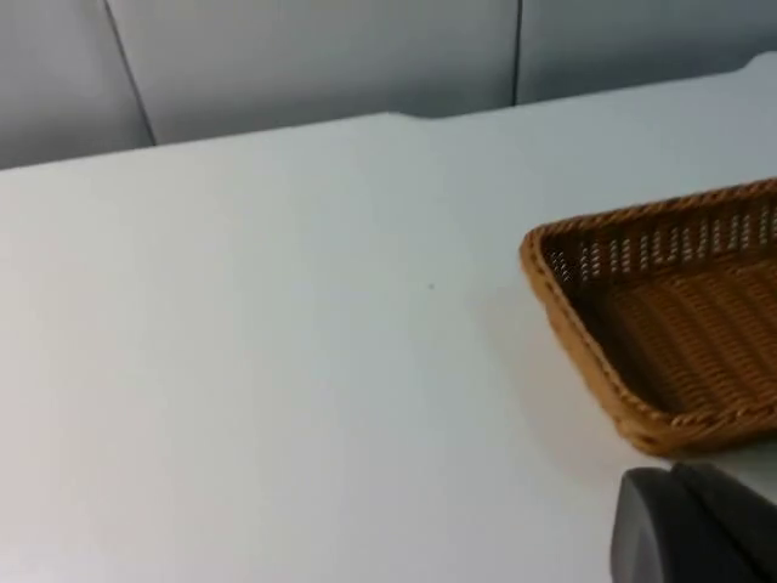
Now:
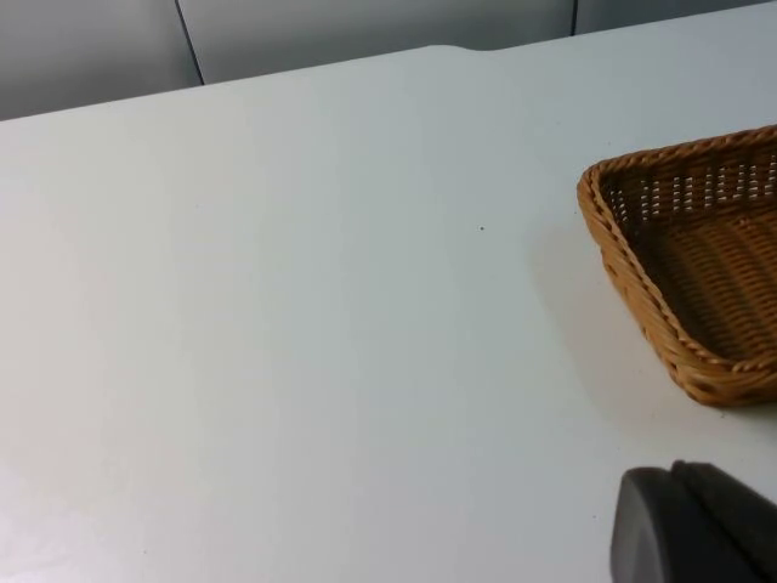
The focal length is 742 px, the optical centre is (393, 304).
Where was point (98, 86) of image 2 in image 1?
[48, 146]
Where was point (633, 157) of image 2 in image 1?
[571, 221]
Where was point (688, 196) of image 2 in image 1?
[626, 257]
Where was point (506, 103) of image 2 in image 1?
[453, 168]
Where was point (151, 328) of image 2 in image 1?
[97, 388]
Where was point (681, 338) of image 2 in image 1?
[622, 393]
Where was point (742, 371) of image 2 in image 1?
[681, 424]
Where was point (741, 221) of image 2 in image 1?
[676, 281]
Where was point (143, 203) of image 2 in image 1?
[92, 262]
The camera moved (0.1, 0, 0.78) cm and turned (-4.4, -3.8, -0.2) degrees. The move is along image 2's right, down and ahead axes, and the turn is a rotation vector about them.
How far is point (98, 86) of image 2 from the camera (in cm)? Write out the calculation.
Match in image 1: (48, 146)
Lens distortion: small
Corrected for the turn = (48, 146) rotated by (4.4, 3.8, 0.2) degrees = (101, 90)
Parallax in y = 90 - 86 = 4 px, too small to triangulate
Depth ~ 81.1 cm
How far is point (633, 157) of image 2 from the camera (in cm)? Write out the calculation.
Match in image 1: (571, 221)
Lens distortion: small
Corrected for the turn = (571, 221) rotated by (4.4, 3.8, 0.2) degrees = (627, 161)
Parallax in x = 627 - 633 = -6 px, too small to triangulate
Depth ~ 50.5 cm
